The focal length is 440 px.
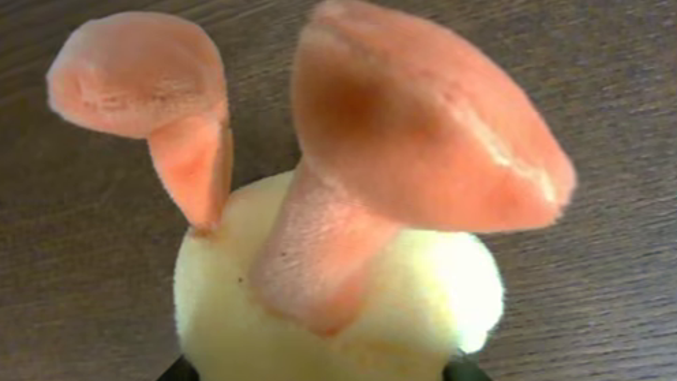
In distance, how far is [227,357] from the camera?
0.07 meters

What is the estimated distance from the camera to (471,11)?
0.12m

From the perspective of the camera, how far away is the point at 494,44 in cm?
12.1

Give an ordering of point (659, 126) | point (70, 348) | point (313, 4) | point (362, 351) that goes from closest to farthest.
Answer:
point (362, 351) < point (659, 126) < point (313, 4) < point (70, 348)

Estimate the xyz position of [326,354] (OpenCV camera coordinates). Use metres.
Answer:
(-0.002, 0.023, 0.064)

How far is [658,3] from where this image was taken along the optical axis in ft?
0.37

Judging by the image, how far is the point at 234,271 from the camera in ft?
0.23

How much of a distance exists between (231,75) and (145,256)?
0.07 metres

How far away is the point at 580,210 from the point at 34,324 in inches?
7.27

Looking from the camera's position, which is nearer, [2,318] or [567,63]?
[567,63]

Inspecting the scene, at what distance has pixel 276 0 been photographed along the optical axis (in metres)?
0.14

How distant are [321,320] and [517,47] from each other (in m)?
0.10

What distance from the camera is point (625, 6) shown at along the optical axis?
0.372 feet

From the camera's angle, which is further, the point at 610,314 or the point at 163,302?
the point at 163,302

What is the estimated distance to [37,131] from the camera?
159 millimetres

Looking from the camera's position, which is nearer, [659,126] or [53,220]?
[659,126]

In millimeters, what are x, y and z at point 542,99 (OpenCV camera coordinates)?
(54, -24, 118)

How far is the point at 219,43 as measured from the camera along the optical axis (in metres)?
0.14

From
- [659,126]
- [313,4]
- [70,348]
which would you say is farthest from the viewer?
[70,348]

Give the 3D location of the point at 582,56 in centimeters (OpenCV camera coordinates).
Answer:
(6.4, -3.5, 11.6)

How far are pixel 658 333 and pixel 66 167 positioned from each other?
188mm

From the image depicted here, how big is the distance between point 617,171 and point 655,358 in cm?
4.7
